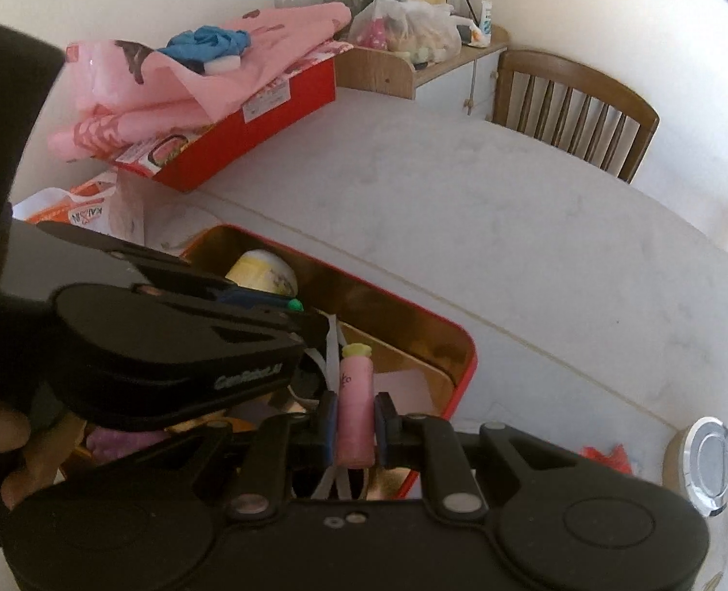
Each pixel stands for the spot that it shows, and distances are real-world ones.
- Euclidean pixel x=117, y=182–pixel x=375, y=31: 458 mm
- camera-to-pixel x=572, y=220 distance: 312 mm
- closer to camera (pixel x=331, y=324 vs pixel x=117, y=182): pixel x=331, y=324
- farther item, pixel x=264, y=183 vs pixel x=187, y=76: pixel x=264, y=183
